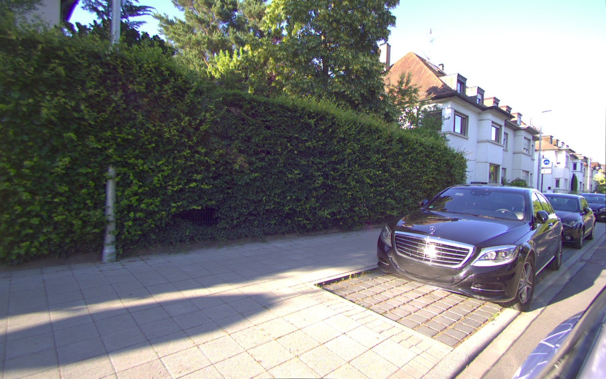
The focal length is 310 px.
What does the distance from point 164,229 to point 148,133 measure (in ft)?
5.21

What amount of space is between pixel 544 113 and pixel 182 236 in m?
27.3

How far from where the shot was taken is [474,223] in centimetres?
425

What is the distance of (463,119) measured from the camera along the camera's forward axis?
70.4 feet

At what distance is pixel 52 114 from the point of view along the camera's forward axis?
4032 mm

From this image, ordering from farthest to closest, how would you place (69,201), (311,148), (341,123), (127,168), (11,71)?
(341,123)
(311,148)
(127,168)
(69,201)
(11,71)

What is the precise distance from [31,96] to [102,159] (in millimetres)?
1067

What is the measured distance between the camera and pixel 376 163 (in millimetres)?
8795

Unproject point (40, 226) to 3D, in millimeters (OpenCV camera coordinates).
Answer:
(-3457, 525, 4184)

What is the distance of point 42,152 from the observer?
4.09 meters

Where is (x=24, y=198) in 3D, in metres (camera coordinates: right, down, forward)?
(-3.52, 0.16, 4.02)

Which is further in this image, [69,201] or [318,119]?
[318,119]

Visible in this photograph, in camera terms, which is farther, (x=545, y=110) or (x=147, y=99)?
(x=545, y=110)

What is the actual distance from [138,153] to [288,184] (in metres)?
3.05

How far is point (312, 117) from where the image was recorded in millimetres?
7033

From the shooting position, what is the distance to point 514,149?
28917 mm

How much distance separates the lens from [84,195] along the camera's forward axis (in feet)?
14.6

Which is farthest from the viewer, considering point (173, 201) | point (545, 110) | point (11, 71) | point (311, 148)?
point (545, 110)

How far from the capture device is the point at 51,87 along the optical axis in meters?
4.06

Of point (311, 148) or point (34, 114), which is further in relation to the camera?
point (311, 148)

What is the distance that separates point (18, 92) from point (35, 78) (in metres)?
0.27

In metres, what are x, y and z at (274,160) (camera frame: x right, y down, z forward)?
(-0.52, -0.51, 6.50)

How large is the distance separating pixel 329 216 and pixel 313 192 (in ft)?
2.85
